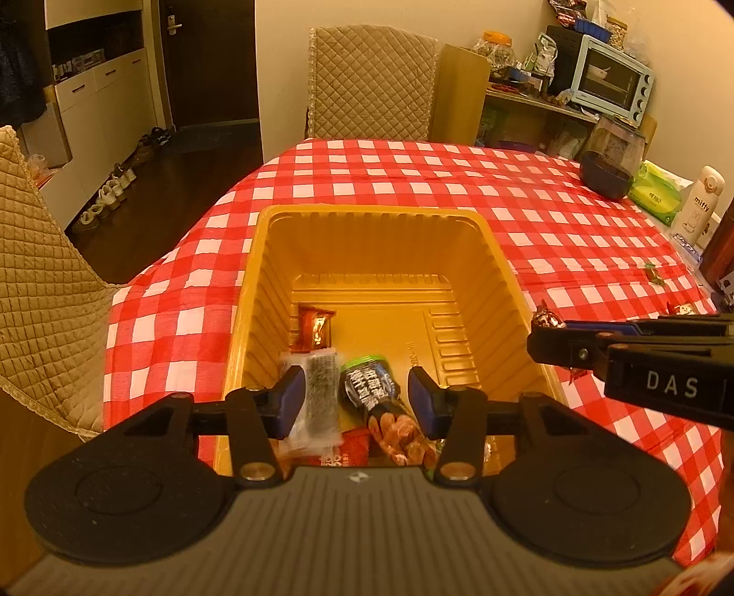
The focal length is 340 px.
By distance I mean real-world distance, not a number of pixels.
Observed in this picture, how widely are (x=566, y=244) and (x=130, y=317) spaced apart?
0.55 metres

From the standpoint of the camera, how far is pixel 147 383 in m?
0.25

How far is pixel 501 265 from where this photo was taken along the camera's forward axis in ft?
0.90

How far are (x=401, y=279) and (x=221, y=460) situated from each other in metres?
0.24

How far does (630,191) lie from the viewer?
1.882ft

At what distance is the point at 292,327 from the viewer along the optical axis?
0.967 feet

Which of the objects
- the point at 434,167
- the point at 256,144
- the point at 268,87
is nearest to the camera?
the point at 434,167

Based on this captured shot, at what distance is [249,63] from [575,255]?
2.88 m

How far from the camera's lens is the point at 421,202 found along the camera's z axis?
0.45 metres

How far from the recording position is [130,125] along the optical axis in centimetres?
198.6

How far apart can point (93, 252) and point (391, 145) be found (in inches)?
69.04

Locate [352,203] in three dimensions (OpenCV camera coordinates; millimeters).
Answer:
(-6, -113, 440)

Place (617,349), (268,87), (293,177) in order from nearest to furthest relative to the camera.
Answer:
(617,349) → (293,177) → (268,87)

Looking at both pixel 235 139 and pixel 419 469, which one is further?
pixel 235 139

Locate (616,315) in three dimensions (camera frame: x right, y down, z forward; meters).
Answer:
(0.318, 0.032, 0.330)

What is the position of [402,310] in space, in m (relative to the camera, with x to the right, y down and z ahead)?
(0.042, 0.020, 0.318)

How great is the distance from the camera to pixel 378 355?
0.876 feet

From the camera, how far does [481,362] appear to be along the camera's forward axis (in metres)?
0.27

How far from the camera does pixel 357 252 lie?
0.33 meters

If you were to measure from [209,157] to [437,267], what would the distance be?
240.1 cm

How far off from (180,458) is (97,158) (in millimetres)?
2482

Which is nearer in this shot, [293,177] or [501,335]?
[501,335]
